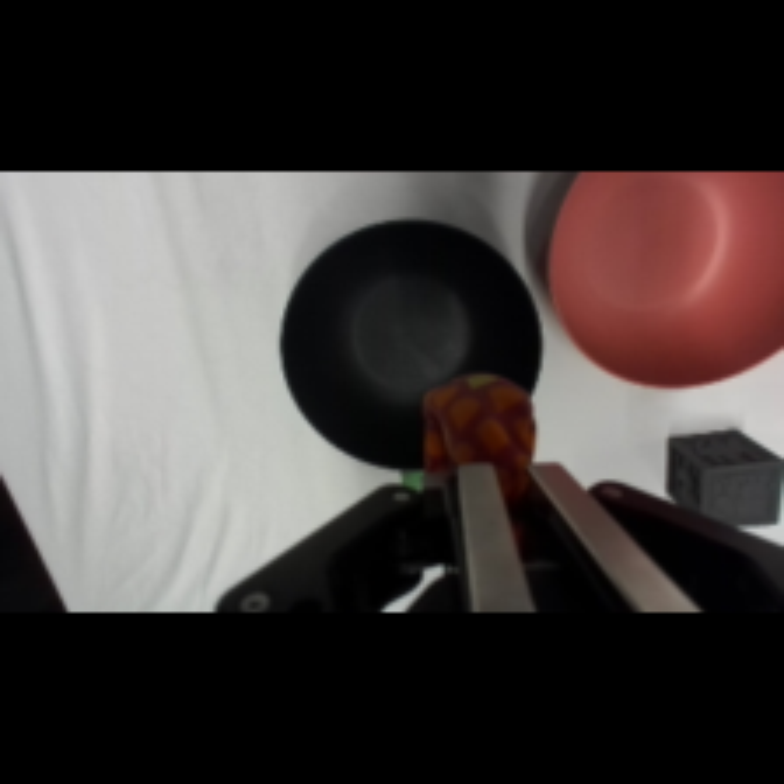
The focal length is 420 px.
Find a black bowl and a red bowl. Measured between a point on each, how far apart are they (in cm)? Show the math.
Black bowl: pixel (390, 313), depth ≈ 33.4 cm
Red bowl: pixel (663, 278), depth ≈ 31.0 cm
Difference in the image plane ≈ 20.1 cm
Depth difference = 33.4 - 31.0 = 2.4 cm
Distance = √(difference in the image plane² + depth difference²) = √(20.1² + 2.4²) = 20.2 cm
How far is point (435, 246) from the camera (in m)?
0.287
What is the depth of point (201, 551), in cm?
43.2
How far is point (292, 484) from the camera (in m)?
0.397
